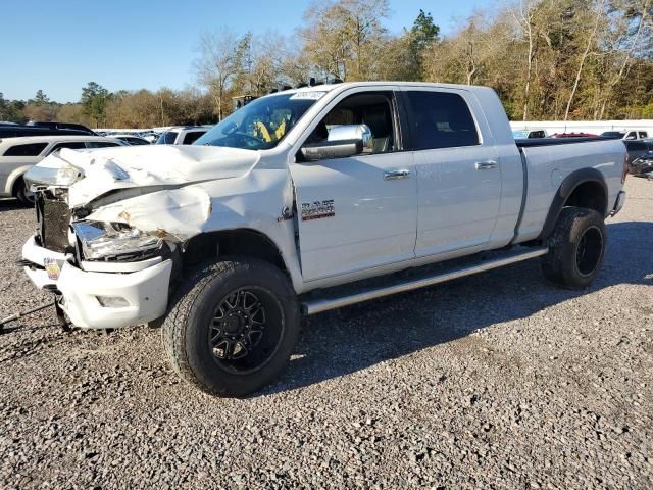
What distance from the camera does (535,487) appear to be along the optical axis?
7.79 feet

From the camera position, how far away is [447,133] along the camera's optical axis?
14.1 ft

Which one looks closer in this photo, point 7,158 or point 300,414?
point 300,414

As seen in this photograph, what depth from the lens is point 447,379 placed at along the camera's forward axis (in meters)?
3.41

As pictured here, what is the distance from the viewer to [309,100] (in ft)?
12.4

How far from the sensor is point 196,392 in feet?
10.6

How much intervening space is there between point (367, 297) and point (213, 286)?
4.03 ft

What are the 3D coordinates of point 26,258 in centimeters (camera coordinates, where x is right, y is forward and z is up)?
(-222, 371, -10)

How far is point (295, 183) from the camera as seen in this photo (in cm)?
331

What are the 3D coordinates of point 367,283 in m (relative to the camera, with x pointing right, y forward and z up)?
(0.43, 5.22, -0.40)

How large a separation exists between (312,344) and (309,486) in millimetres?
1621

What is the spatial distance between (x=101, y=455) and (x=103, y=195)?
142cm

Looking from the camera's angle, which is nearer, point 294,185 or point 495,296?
point 294,185

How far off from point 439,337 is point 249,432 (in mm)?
1874

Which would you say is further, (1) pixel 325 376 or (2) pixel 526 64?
(2) pixel 526 64

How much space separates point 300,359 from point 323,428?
2.93 feet

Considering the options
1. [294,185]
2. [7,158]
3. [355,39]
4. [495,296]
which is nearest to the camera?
[294,185]

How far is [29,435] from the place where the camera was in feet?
9.01

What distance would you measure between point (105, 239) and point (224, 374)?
1057mm

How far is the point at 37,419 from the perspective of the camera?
2.90 m

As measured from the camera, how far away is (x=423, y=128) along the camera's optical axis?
163 inches

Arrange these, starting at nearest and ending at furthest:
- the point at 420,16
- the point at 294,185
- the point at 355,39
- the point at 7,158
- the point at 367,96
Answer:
1. the point at 294,185
2. the point at 367,96
3. the point at 7,158
4. the point at 355,39
5. the point at 420,16

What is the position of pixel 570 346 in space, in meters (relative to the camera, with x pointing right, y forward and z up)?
(1.91, 3.92, -0.79)
